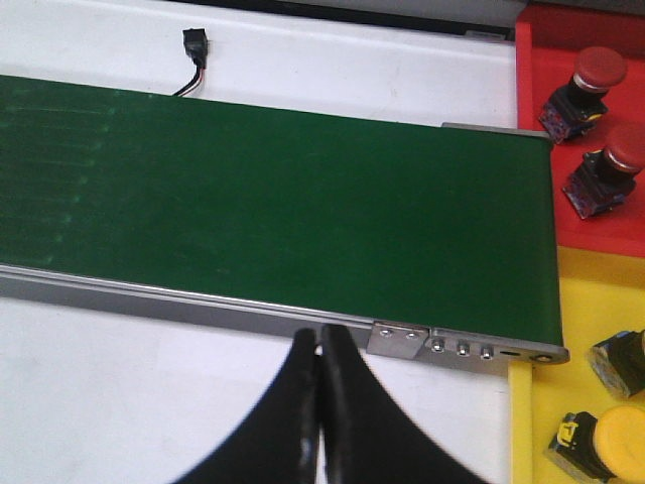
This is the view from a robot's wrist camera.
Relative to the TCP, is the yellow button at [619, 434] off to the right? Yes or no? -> yes
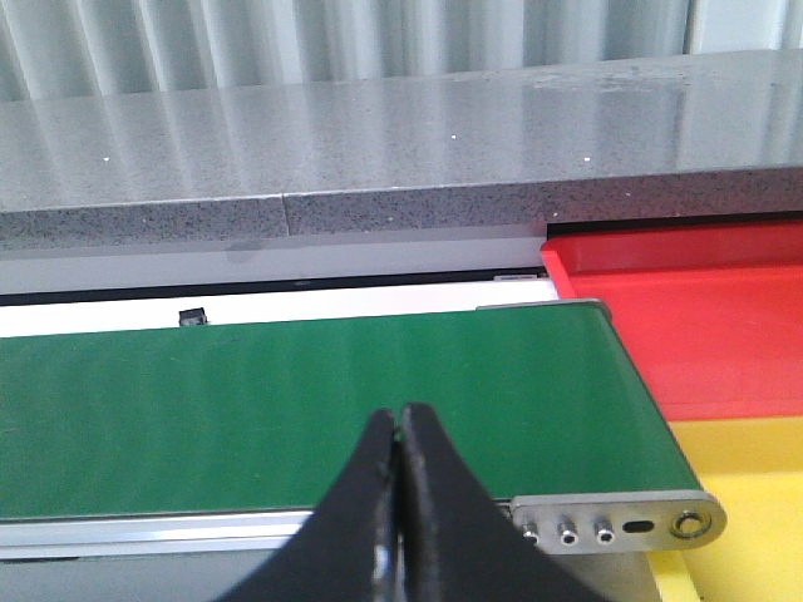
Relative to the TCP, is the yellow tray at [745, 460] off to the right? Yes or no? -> yes
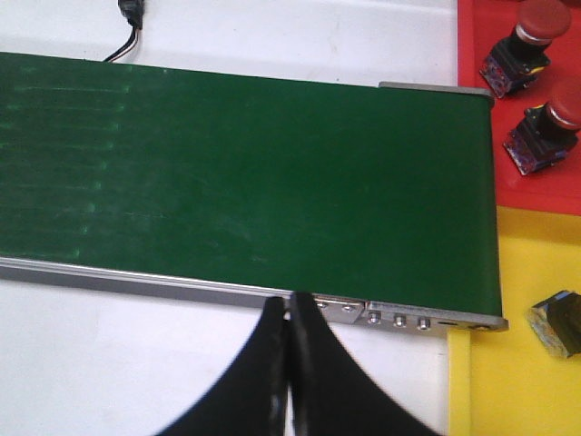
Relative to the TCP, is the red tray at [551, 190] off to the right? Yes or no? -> yes
